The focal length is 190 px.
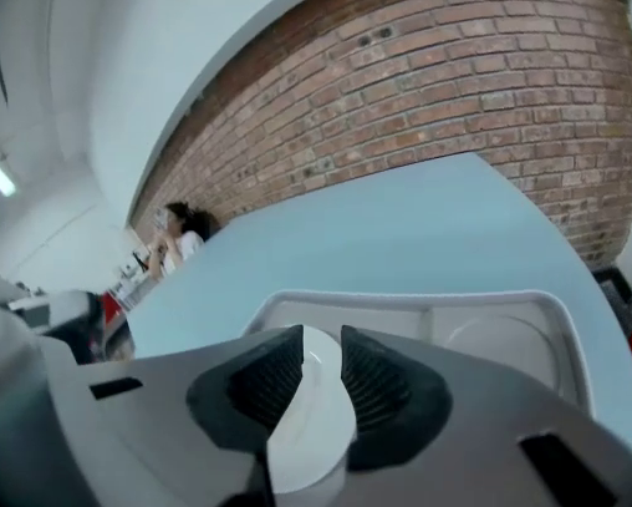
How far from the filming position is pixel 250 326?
0.233m

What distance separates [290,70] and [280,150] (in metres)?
0.323

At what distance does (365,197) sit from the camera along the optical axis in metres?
0.490

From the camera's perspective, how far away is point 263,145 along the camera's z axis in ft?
2.463

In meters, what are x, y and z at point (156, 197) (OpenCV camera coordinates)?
(-1.617, -0.525, 1.527)

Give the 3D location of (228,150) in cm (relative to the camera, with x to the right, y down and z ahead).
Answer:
(-46.1, -52.5, 84.3)

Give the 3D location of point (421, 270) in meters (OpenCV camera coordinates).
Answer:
(0.131, 0.024, 0.217)

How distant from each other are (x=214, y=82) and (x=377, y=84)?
2.461ft

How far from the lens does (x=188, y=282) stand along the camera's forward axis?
55.7cm

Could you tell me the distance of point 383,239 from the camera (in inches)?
11.99

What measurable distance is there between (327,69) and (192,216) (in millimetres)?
1159

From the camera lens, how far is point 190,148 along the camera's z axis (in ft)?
3.086

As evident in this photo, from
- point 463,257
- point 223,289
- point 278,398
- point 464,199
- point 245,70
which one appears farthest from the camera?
point 245,70

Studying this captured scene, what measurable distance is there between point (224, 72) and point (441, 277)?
3.493ft

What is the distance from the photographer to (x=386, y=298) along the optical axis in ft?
0.605

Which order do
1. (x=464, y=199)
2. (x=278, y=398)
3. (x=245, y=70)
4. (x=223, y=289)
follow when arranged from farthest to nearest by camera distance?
(x=245, y=70), (x=223, y=289), (x=464, y=199), (x=278, y=398)

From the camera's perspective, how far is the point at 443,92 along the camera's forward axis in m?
0.380

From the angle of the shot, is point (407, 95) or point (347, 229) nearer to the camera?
point (347, 229)

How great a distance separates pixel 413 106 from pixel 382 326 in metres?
0.642

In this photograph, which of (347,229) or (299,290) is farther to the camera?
(347,229)

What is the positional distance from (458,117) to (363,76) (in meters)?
0.330

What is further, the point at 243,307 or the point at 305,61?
the point at 305,61

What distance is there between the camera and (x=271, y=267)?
1.296 feet
